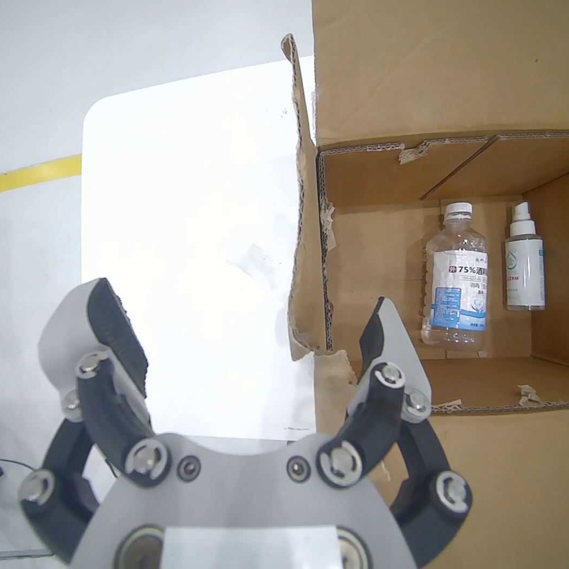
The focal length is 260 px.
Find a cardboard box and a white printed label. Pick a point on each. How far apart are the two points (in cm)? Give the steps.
Cardboard box: at (434, 107), depth ≈ 20.2 cm
White printed label: at (460, 273), depth ≈ 29.1 cm
Offset across the image ≈ 16.4 cm
Depth offset = 29.1 − 20.2 = 8.9 cm
Straight-line distance = √(offset across the image² + depth offset²) = √(16.4² + 8.9²) = 18.7 cm
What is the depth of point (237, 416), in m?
0.39
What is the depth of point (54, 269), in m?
1.14
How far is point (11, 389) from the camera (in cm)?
115.7
